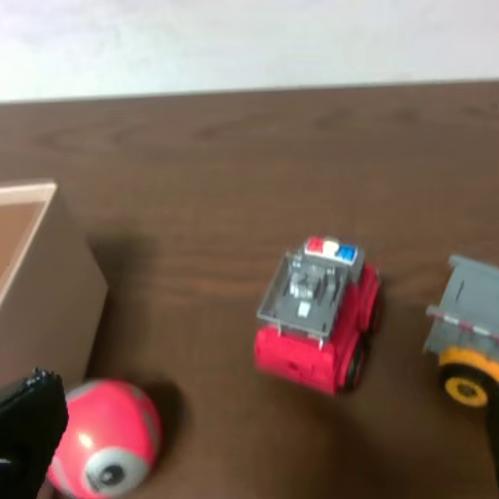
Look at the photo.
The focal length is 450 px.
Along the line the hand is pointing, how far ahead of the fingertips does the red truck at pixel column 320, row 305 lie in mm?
122 mm
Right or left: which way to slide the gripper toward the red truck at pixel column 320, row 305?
right
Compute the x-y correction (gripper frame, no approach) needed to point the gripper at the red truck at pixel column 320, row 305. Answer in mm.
24 mm right, 49 mm down
